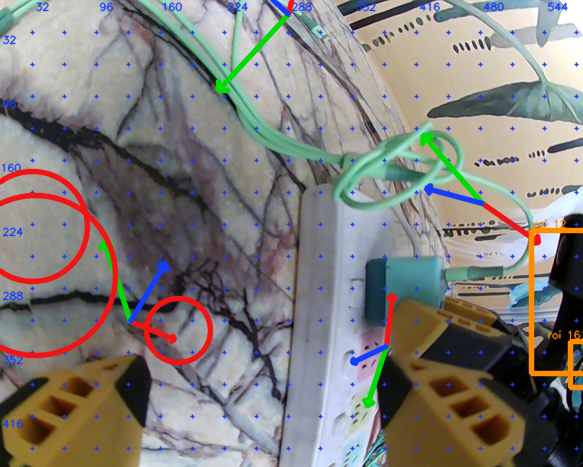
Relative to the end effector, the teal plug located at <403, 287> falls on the right.
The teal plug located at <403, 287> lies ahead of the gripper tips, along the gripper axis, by 5.6 cm.
